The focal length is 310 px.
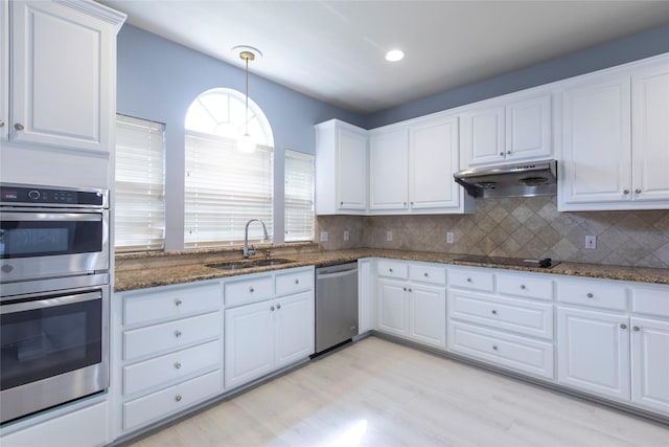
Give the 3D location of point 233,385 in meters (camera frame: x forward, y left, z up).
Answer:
(2.26, 0.72, -1.16)

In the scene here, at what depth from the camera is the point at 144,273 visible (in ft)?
7.20

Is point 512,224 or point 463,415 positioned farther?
point 512,224

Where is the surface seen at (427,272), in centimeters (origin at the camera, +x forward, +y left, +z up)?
(304, -89, -47)

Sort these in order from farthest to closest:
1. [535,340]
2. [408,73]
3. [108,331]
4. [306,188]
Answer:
1. [306,188]
2. [408,73]
3. [535,340]
4. [108,331]

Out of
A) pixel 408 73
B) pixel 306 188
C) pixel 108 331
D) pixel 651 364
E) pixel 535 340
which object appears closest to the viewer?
pixel 108 331

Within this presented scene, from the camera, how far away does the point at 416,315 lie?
312 centimetres

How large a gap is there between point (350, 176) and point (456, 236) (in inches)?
53.7

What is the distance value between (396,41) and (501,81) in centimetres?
134

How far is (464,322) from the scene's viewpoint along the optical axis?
2.80 meters

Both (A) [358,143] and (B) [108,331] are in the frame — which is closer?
(B) [108,331]

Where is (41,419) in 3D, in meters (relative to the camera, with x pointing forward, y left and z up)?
(1.49, 1.39, -0.92)

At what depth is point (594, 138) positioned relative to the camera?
240 centimetres

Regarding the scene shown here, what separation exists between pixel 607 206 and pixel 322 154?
263 centimetres

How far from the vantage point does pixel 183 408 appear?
201 cm

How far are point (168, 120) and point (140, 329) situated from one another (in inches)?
63.0

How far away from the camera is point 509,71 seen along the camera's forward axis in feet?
10.1

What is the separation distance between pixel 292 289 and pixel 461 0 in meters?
2.42

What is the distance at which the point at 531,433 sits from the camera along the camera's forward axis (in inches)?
74.5

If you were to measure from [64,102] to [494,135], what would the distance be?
313 centimetres

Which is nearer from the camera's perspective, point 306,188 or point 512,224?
point 512,224

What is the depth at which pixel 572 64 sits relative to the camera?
9.05ft

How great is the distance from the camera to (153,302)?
1875 millimetres
